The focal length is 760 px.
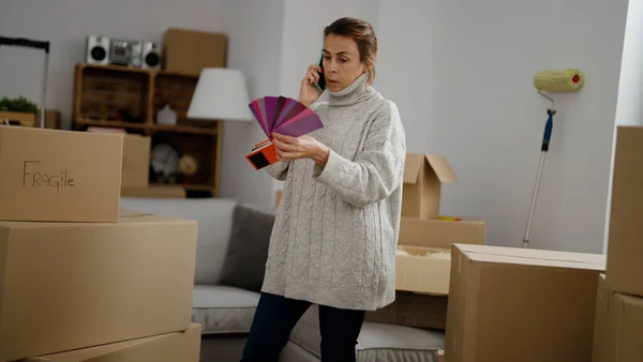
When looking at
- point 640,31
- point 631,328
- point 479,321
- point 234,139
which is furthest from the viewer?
point 234,139

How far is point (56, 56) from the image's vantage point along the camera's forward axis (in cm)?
557

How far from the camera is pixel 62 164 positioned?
1.67 m

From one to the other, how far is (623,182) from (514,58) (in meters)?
2.13

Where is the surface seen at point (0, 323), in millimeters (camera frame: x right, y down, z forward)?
(-652, 291, 1545)

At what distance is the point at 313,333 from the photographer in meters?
2.57

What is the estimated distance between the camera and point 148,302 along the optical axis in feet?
6.01

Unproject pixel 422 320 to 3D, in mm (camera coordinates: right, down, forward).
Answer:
(348, 480, 2613)

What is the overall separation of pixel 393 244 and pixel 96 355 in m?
0.76

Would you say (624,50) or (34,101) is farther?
(34,101)

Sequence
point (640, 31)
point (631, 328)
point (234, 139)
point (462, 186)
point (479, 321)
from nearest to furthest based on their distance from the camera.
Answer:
point (631, 328) → point (479, 321) → point (640, 31) → point (462, 186) → point (234, 139)

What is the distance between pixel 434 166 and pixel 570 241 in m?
0.61

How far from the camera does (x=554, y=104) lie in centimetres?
309

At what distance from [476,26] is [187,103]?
2.75 meters

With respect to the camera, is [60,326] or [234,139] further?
[234,139]

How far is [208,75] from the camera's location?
15.1 feet

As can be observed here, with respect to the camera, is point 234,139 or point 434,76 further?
point 234,139

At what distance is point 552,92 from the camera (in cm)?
310

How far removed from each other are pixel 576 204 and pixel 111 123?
3350 mm

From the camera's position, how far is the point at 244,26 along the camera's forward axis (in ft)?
16.7

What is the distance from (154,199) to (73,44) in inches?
111

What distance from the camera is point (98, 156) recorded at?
5.60 feet

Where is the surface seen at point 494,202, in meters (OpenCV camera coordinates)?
(0.77, 0.10, 3.38)
